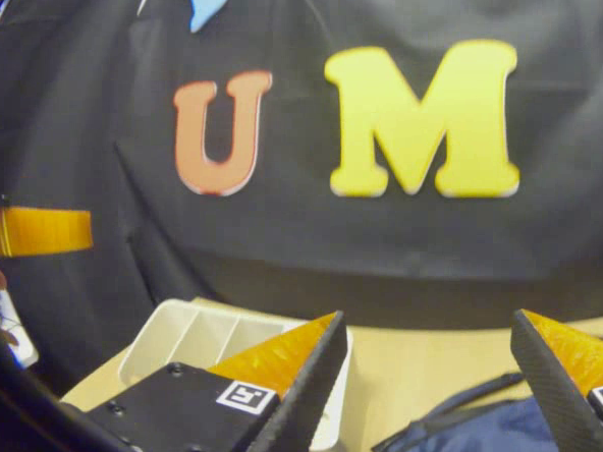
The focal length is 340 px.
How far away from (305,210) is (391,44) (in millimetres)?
398

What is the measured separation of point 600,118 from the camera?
1.153 feet

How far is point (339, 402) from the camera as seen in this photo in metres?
0.333

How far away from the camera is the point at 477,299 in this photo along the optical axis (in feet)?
1.828

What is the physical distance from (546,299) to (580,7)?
2.119 ft

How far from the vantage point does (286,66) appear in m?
0.628

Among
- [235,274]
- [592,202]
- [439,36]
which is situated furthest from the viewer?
[235,274]

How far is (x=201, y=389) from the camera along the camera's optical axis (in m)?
0.086

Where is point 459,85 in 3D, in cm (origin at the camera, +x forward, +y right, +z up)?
(46.6, 24.8, 26.9)

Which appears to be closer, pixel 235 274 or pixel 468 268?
pixel 468 268

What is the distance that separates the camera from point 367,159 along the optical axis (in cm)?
59.1

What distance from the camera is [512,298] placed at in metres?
0.523

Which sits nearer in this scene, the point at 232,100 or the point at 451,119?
the point at 451,119

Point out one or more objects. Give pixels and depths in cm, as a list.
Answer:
- white bookshelf (205, 337): 54.0 cm
- light wooden table (418, 383): 52.1 cm

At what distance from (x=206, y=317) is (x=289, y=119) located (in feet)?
1.463

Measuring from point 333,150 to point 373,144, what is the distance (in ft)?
0.266

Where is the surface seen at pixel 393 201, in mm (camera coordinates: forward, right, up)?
(587, 166, 52)

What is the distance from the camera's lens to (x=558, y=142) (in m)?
0.406
